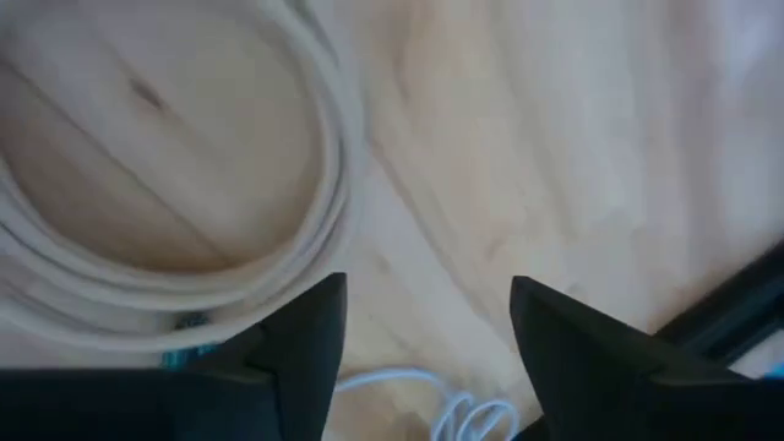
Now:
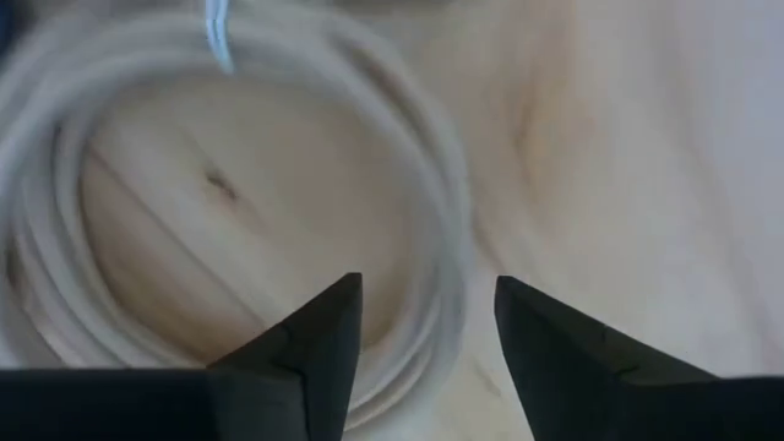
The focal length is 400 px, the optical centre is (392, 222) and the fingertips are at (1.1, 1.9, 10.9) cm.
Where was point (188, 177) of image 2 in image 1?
[114, 89]
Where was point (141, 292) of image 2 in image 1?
[67, 203]
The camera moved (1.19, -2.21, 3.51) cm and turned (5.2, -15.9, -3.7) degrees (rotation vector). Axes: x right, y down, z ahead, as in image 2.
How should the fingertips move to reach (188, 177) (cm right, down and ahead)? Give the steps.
Match in image 1: (114, 89)
Lens distortion: small
With the camera's turn undone = (114, 89) rotated by (-5.2, 15.9, 3.7) degrees = (266, 131)
Parallax in x = 266 - 188 = 78 px
Pixels from centre = 266 - 392 = -126 px
Depth = (focal length × move right - pixels from centre × move ahead) / parallax = (400 × 1.19 - (-126) × 3.51) / 78 = (476 - (-442.26)) / 78 = 918.26 / 78 = 11.8 cm
Right of the camera = (x - centre x) × depth / focal length = (188 - 392) × 11.8 / 400 = -6.0 cm
Down from the camera = (y - centre y) × depth / focal length = (177 - 222) × 11.8 / 400 = -1.3 cm
From the fingertips = (right, down, depth) - fingertips = (-6.0, -1.3, 11.8) - (1.1, 1.9, 10.9) = (-7.1, -3.2, 0.9) cm
If I closed now, would that point be between the fingertips? no
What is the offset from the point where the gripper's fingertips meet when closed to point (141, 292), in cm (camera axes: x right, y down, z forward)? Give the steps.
Match in image 1: (67, 203)
Lens distortion: small
With the camera's turn undone = (67, 203) rotated by (-5.2, 15.9, 3.7) degrees = (221, 225)
Parallax in x = 221 - 141 = 80 px
Pixels from centre = 221 - 392 = -171 px
Depth = (focal length × move right - pixels from centre × move ahead) / parallax = (400 × 1.19 - (-171) × 3.51) / 80 = (476 - (-600.21)) / 80 = 1076.21 / 80 = 13.5 cm
Right of the camera = (x - centre x) × depth / focal length = (141 - 392) × 13.5 / 400 = -8.5 cm
Down from the camera = (y - centre y) × depth / focal length = (292 - 222) × 13.5 / 400 = 2.4 cm
From the fingertips = (right, down, depth) - fingertips = (-8.5, 2.4, 13.5) - (1.1, 1.9, 10.9) = (-9.6, 0.5, 2.6) cm
If I closed now, would that point be between the fingertips? no
